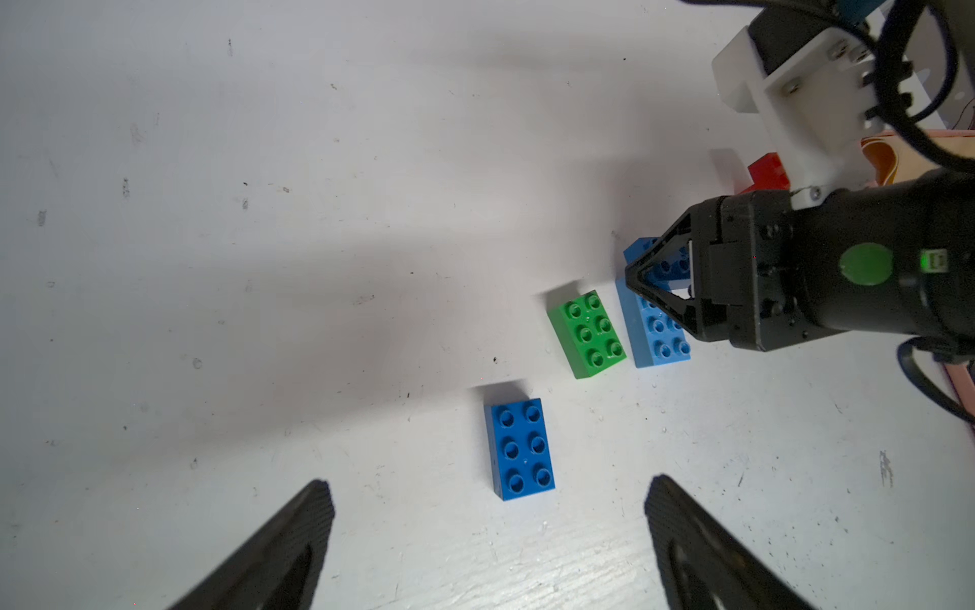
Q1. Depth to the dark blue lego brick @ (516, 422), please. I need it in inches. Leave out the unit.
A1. 7.9

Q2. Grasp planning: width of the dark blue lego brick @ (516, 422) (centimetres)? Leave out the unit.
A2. 3.4

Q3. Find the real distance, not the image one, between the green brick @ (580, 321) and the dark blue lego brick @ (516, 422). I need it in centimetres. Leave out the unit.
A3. 7.6

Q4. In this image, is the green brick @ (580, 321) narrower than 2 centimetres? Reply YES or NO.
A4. NO

